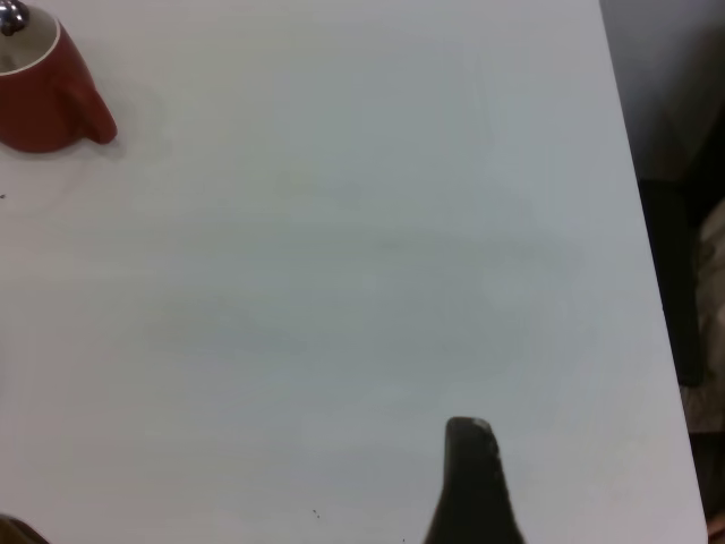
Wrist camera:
Find the distance between the handle at [99, 125] and the camera. Answer in inches.
Answer:
approx. 21.7 inches
how long is the thing, the handle at [99, 125]
Answer in inches.
Answer:
approx. 2.2 inches
Across, is the handle at [99, 125] bigger than 2 inches? Write 1 for yes and 0 for no.
Answer:
0
Can you tell how far the red cup is from the camera? Answer in inches.
Answer:
approx. 20.8 inches
